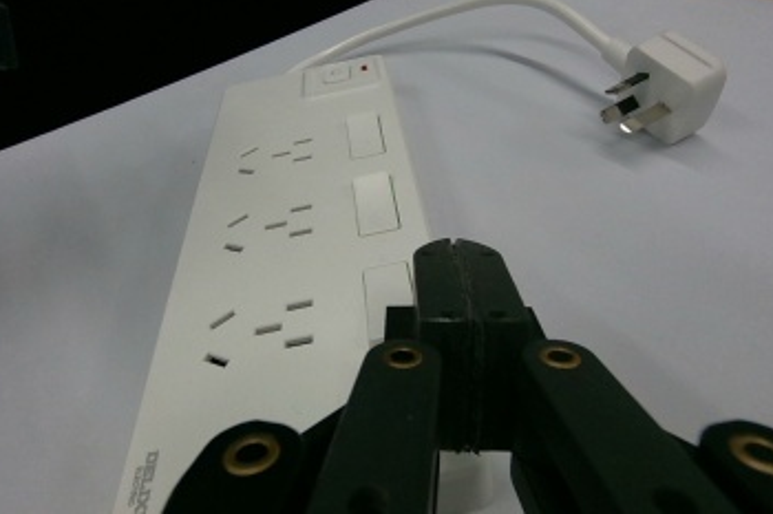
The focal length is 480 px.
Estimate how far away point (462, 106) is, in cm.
24.8
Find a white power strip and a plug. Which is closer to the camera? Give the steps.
White power strip: pixel (308, 232), depth ≈ 16.1 cm
Plug: pixel (668, 91), depth ≈ 18.6 cm
Depths: 16.1 < 18.6
Closer: white power strip
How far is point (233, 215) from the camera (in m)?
0.175
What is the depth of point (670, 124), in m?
0.193
